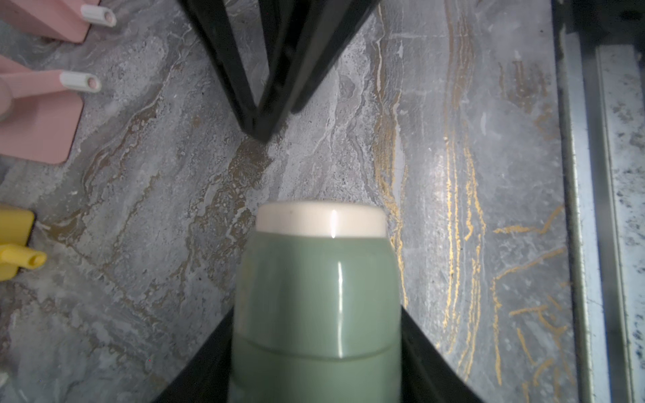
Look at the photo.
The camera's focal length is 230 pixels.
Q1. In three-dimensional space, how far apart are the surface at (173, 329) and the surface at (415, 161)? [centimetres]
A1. 18.3 centimetres

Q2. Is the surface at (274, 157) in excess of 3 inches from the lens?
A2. yep

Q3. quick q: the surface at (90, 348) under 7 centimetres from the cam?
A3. nope

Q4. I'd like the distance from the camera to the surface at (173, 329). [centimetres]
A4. 14.4 centimetres

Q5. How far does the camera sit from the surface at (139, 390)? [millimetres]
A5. 142 millimetres

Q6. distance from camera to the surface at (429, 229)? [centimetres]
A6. 13.5 centimetres

